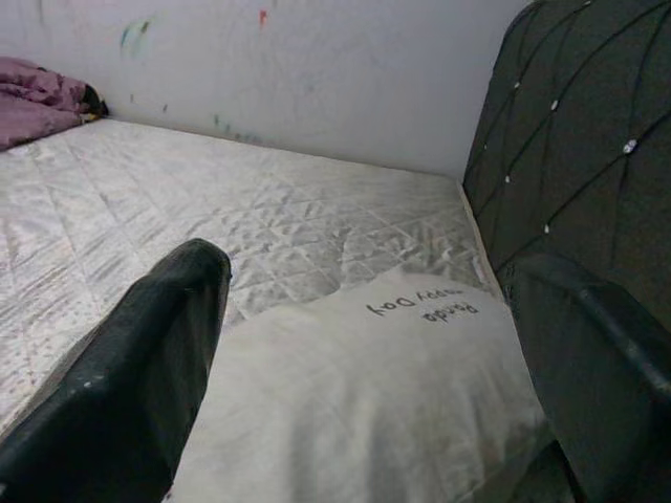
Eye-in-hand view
<question>Give me the depth of the spot at (61, 143). Reply in plain English.</question>
<answer>The estimated depth of the spot at (61, 143) from the camera is 47.7 in.</answer>
<question>How much more depth does the spot at (548, 85) have than the spot at (588, 409)? Reply in plain English.</question>
<answer>Compared with the spot at (588, 409), the spot at (548, 85) is farther from the lens by 27.3 in.</answer>
<question>What depth does the camera see the spot at (647, 378) at? Reply in plain English.</question>
<answer>Seen from the camera, the spot at (647, 378) lies at a depth of 2.4 in.</answer>
<question>What's the depth to the spot at (352, 394)? Reply in plain English.</question>
<answer>Seen from the camera, the spot at (352, 394) lies at a depth of 14.4 in.</answer>
<question>Tell me the distance between the camera and the spot at (159, 195). Reply in plain English.</question>
<answer>From the lens, the spot at (159, 195) is about 39.5 in away.</answer>
